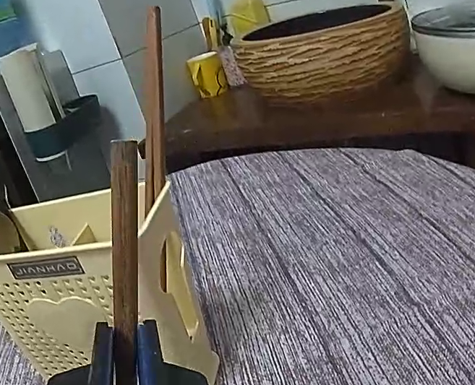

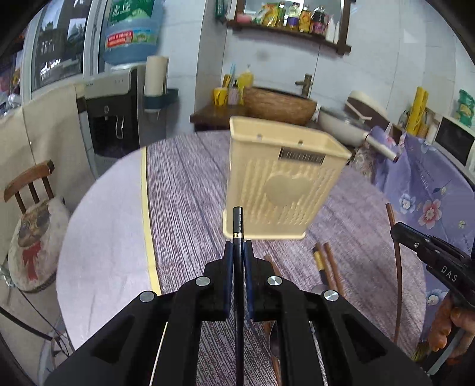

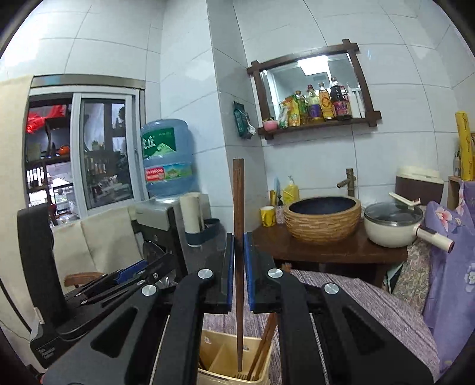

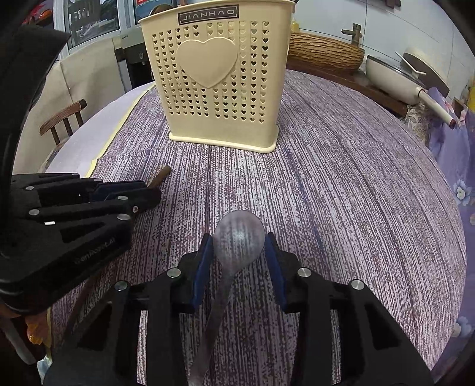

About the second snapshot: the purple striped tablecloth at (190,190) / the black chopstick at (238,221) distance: 22.4 cm
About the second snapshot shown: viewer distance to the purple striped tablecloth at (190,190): 33.3 cm
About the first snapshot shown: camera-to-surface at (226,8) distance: 117.6 cm
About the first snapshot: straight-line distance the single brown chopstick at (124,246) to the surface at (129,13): 95.7 cm
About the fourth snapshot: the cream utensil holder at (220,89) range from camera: 14.8 cm
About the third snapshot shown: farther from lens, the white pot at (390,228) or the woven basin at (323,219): the woven basin
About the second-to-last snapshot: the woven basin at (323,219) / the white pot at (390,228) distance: 27.3 cm
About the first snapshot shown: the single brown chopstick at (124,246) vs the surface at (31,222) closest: the single brown chopstick at (124,246)
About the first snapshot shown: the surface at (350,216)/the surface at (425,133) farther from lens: the surface at (425,133)
